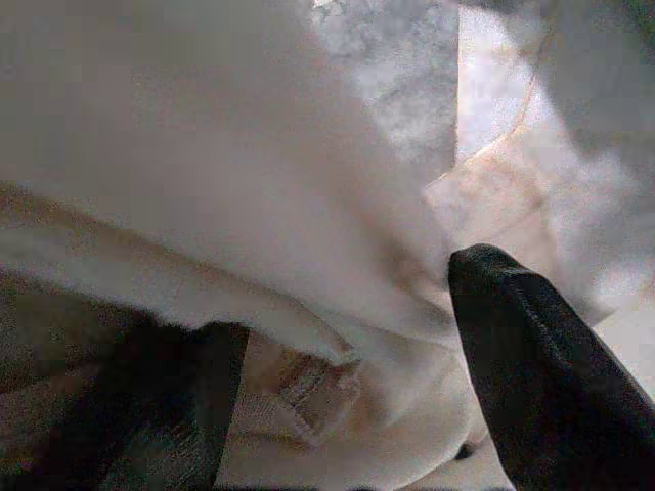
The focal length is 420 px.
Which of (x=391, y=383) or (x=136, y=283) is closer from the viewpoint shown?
(x=136, y=283)

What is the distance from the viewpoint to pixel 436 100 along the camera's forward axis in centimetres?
69.6

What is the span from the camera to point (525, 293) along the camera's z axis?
0.225 feet

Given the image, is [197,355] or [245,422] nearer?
[197,355]

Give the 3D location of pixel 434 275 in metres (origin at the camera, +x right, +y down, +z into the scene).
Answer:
(0.023, 0.007, 0.091)

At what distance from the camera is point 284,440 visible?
0.092 meters

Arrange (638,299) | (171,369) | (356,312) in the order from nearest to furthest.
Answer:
1. (171,369)
2. (356,312)
3. (638,299)

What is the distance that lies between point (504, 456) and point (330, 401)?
40 mm

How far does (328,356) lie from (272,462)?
0.086 feet

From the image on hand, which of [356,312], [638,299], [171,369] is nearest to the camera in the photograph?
[171,369]

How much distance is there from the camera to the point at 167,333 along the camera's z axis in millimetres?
64

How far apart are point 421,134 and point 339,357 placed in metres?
0.653

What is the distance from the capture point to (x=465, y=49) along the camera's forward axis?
0.699 meters

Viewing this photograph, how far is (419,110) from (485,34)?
168 millimetres

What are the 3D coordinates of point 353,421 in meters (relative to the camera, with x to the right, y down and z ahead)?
(0.006, 0.044, 0.102)

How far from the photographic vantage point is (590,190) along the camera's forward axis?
0.601m

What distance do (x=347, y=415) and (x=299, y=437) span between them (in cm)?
1.3

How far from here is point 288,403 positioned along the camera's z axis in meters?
0.093

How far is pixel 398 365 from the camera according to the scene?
0.334ft

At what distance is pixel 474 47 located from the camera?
69.5 cm

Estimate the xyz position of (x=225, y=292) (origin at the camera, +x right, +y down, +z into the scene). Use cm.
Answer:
(-1.6, 0.8, 6.6)

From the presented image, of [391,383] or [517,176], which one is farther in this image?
[517,176]
